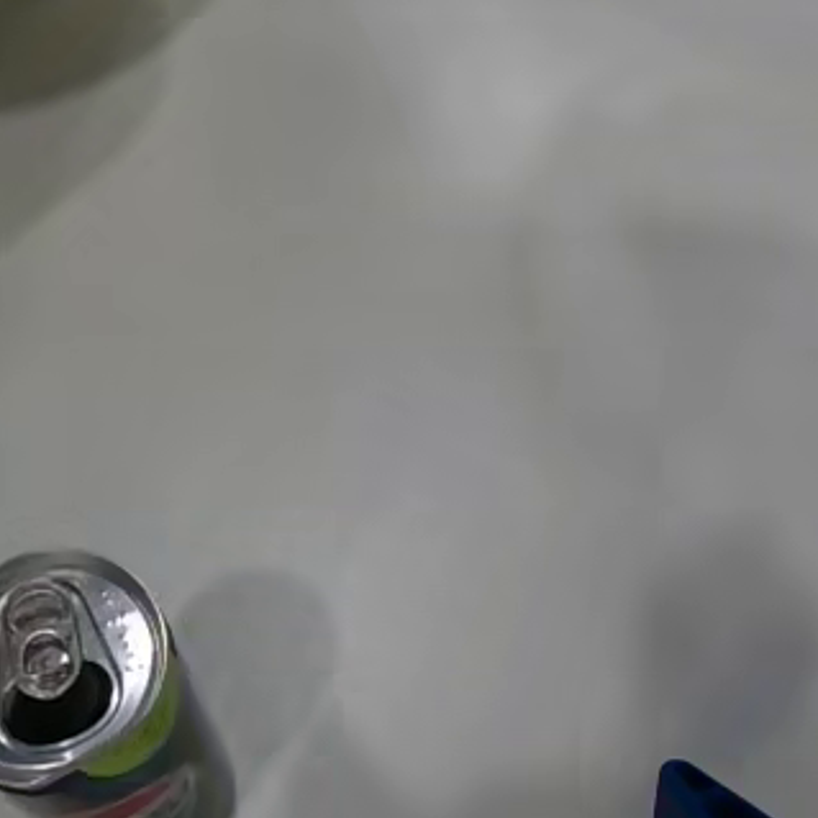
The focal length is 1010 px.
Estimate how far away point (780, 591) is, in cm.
31.5
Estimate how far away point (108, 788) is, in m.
0.21
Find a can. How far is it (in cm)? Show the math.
Location: (73, 691)
Edges: (10, 795), (170, 635)
Apparent span = sqrt((170 - 10)**2 + (795 - 635)**2) = 226 px
Actual span ~ 4.5 cm
Depth = focal length * actual span / apparent span = 1010 * 4.5 / 226 = 20.1 cm
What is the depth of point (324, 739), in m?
0.30
